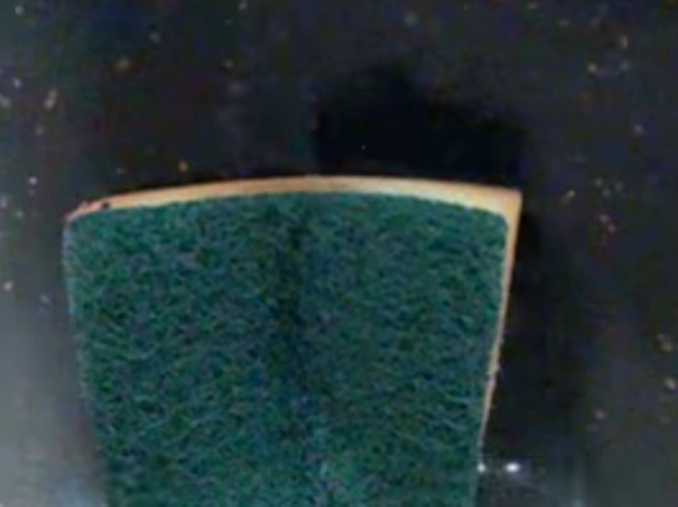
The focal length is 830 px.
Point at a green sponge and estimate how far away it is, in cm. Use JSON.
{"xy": [289, 439], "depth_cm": 10.6}
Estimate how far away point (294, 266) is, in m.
0.104
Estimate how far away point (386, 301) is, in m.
0.103
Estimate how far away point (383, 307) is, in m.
0.103
